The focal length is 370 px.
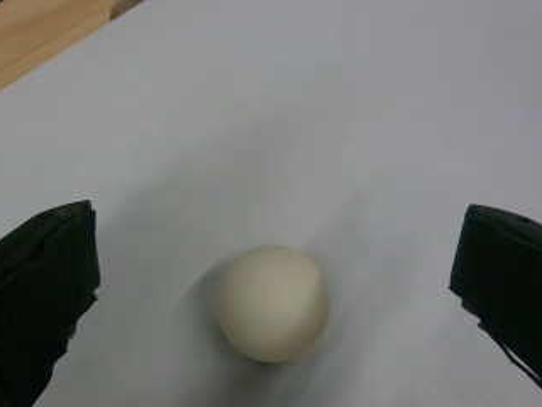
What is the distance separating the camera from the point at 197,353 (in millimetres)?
137

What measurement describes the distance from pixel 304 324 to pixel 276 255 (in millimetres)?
23

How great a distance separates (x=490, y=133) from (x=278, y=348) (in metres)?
0.160

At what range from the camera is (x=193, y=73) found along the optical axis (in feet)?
0.648

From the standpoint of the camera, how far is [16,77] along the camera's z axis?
21.4 cm

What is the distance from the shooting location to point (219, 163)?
0.174 meters

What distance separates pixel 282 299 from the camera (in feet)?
0.369

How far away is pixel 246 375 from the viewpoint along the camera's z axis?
0.135 meters

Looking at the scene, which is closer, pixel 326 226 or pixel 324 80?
pixel 326 226

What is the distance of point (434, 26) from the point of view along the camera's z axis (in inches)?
9.09

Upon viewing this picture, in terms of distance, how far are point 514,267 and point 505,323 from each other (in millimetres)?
11

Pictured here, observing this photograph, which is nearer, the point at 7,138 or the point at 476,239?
the point at 476,239

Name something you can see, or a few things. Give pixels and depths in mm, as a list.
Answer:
- smooth cream ball [271,302]: 112 mm

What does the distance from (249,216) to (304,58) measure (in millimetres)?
103

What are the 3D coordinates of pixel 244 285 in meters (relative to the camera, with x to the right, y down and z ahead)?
(-0.008, 0.026, 0.115)

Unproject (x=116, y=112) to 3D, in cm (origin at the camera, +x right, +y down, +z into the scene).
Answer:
(-8.0, -4.6, 18.1)

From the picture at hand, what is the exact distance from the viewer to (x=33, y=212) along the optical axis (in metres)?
0.153

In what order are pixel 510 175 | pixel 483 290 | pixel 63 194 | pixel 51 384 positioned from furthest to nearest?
pixel 510 175 > pixel 63 194 > pixel 51 384 > pixel 483 290
